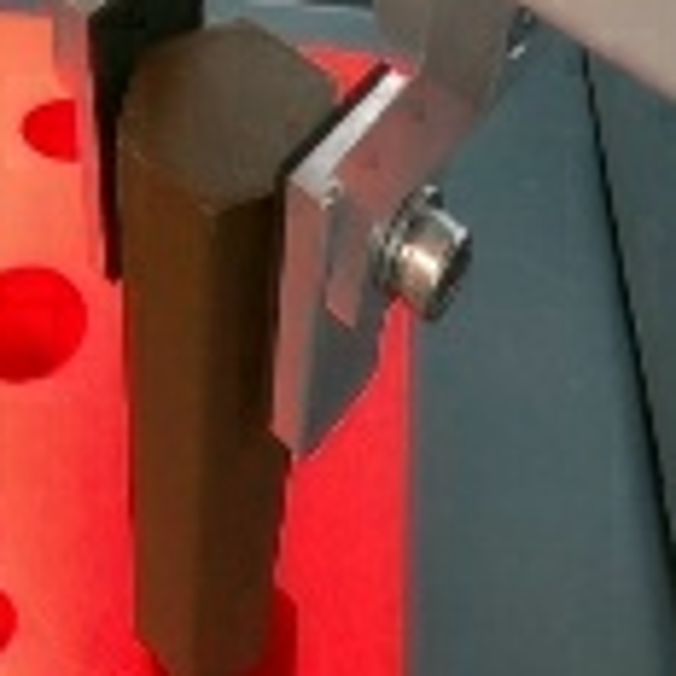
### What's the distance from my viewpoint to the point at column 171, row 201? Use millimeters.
roughly 123 millimeters

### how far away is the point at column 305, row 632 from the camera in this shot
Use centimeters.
roughly 20.9 centimeters

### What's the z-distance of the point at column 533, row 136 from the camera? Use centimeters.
roughly 40.8 centimeters

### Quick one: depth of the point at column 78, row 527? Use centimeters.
roughly 21.5 centimeters

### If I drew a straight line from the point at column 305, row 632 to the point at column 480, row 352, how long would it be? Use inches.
roughly 5.8 inches

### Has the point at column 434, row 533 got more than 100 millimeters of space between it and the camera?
yes

